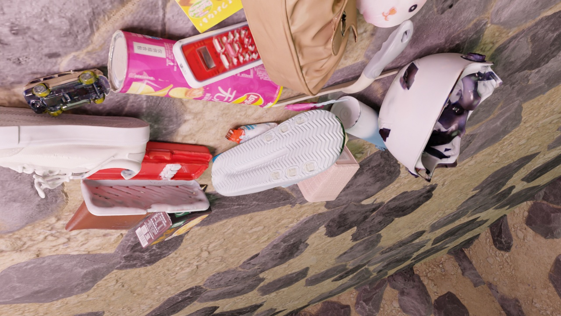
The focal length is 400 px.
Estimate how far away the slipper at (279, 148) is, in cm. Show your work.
Edges: (214, 189), (342, 126)
Physical size across the line of sight ~ 24.1 cm
Apparent size = sqrt((342 - 214)**2 + (189 - 126)**2) = 143 px
Distance from the camera = focal length * physical size / apparent size = 400 * 24.1 / 143 = 67.4 cm
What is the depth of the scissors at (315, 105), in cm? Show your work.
Edges: (284, 107), (346, 100)
Physical size across the line of sight ~ 10.1 cm
Apparent size = sqrt((346 - 284)**2 + (107 - 100)**2) = 62 px
Distance from the camera = focal length * physical size / apparent size = 400 * 10.1 / 62 = 65.2 cm
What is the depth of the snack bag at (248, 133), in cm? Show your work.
Edges: (226, 138), (277, 123)
Physical size across the line of sight ~ 9.3 cm
Apparent size = sqrt((277 - 226)**2 + (138 - 123)**2) = 53 px
Distance from the camera = focal length * physical size / apparent size = 400 * 9.3 / 53 = 70.2 cm
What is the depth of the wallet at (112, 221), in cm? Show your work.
Edges: (72, 216), (147, 214)
Physical size across the line of sight ~ 13.6 cm
Apparent size = sqrt((147 - 72)**2 + (216 - 214)**2) = 75 px
Distance from the camera = focal length * physical size / apparent size = 400 * 13.6 / 75 = 72.5 cm
